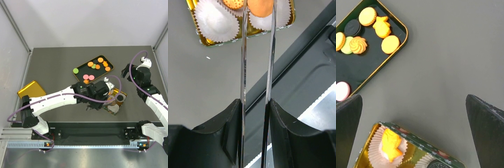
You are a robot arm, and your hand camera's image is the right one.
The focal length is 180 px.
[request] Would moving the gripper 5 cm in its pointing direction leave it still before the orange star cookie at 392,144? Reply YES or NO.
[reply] NO.
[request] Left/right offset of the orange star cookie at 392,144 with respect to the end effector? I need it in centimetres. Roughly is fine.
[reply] Left 4 cm.
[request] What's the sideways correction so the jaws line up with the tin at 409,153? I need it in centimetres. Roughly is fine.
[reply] Left 1 cm.
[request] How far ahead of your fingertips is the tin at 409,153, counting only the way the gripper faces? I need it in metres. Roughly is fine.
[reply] 0.01 m.
